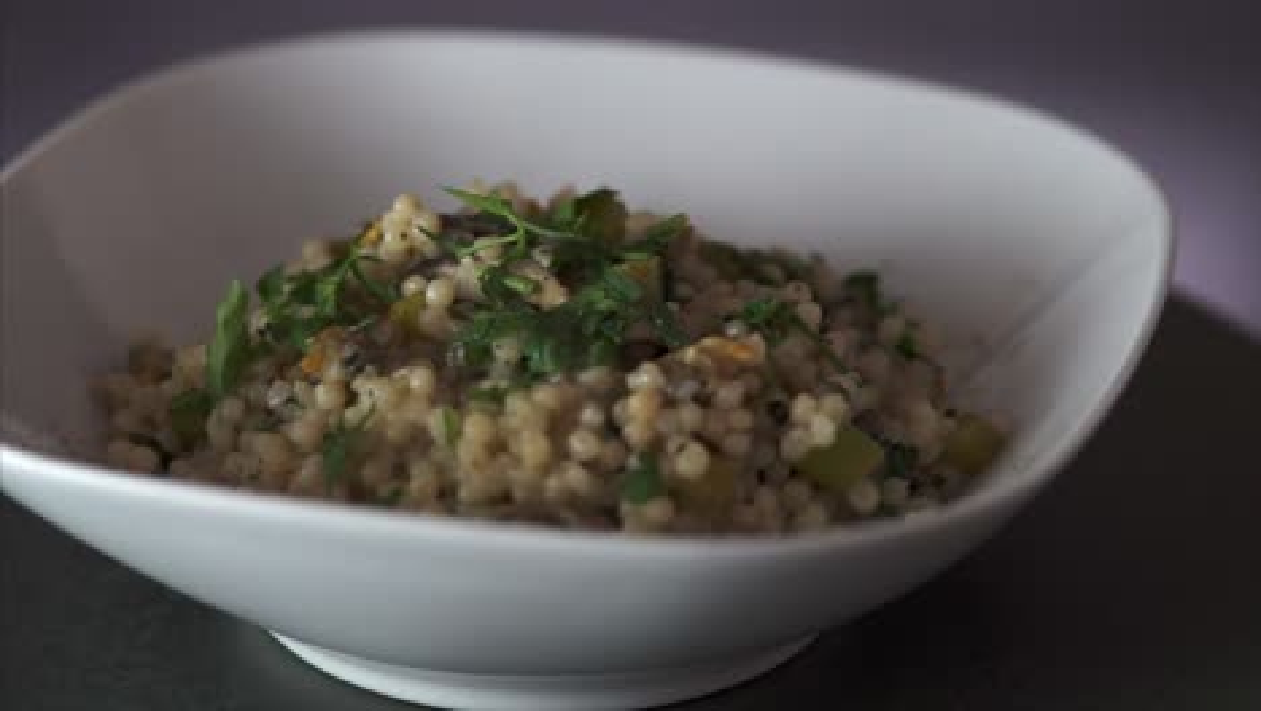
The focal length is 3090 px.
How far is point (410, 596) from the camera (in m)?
0.465
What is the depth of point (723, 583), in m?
0.458
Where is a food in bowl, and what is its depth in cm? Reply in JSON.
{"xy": [559, 378], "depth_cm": 51.7}
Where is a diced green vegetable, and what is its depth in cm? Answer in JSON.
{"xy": [844, 459], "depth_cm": 51.9}
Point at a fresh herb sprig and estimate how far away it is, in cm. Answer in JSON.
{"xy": [586, 278], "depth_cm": 55.3}
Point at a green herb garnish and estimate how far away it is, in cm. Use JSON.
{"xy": [321, 300], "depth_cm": 56.1}
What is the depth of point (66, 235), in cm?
61.9
